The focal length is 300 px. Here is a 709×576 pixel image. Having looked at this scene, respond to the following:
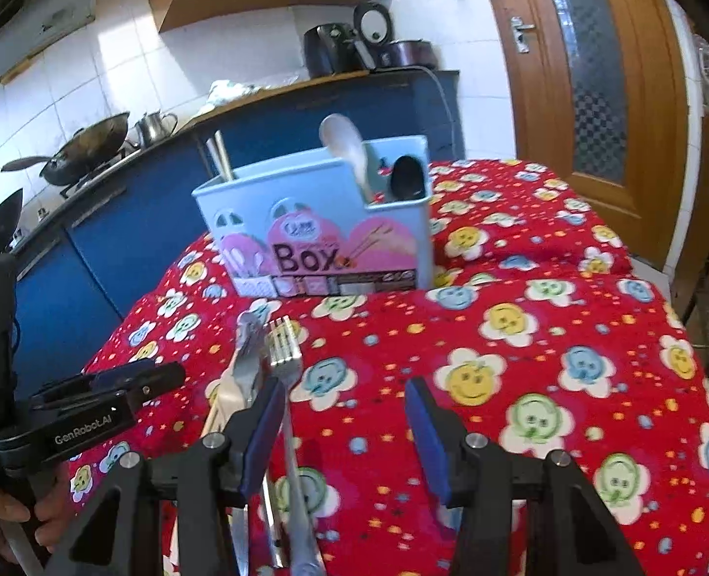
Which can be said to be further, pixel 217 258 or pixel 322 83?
pixel 322 83

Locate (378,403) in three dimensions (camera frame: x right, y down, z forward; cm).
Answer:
(1.4, 6.3, 15.6)

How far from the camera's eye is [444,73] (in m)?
1.097

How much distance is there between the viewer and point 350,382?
0.563ft

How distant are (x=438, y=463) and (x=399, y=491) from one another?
0.059 meters

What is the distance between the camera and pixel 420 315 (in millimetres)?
202

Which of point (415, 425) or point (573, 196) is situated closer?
point (415, 425)

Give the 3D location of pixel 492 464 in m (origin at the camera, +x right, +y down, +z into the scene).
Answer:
(0.037, 0.046, 0.063)

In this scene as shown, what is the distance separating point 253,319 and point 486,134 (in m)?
1.488

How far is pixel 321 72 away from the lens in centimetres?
100.2

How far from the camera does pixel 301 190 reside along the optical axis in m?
0.196

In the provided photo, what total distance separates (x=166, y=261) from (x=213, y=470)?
0.718 m

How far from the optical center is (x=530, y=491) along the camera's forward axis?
0.059 metres

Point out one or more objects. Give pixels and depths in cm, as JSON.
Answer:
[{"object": "fork", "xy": [288, 374], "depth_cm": 18.6}]

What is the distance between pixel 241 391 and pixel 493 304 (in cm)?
17.6

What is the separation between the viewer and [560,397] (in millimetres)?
124

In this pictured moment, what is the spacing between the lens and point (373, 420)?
0.147 m
